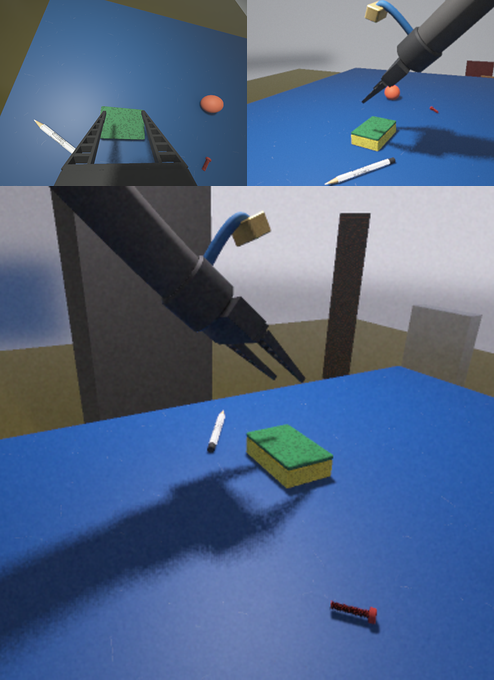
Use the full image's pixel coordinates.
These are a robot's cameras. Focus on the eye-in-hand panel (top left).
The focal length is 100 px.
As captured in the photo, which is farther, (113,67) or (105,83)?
(113,67)

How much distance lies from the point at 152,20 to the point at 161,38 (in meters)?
0.115

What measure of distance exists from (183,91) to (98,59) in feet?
1.010

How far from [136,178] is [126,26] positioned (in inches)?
18.80

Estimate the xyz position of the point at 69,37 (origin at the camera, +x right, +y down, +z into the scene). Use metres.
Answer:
(-0.175, -0.181, 0.333)

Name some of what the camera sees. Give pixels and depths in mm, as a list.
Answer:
- sponge [122, 123]: 239 mm
- bolt [206, 163]: 274 mm
- pencil [55, 137]: 217 mm
- ball [212, 104]: 308 mm

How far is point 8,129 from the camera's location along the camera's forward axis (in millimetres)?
212

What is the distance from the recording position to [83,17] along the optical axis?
380 mm

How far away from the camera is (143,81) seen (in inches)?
13.27

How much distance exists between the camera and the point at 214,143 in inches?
12.32

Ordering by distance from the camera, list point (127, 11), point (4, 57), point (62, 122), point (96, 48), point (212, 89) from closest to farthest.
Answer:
1. point (62, 122)
2. point (96, 48)
3. point (212, 89)
4. point (127, 11)
5. point (4, 57)

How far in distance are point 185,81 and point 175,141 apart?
216 mm

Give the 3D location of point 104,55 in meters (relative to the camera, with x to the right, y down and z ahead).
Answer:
(-0.063, -0.123, 0.338)

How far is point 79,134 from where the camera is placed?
0.238 metres

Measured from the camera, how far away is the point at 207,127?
329 millimetres

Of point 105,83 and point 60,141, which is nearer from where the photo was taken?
point 60,141

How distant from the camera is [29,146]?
0.687 feet

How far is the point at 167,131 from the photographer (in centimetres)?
29.1
